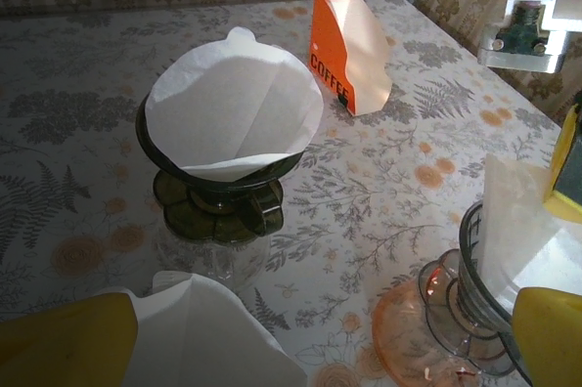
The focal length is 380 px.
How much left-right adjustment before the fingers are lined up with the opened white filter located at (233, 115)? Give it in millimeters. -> left 61 mm
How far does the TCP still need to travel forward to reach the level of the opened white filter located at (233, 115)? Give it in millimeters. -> approx. 189 mm
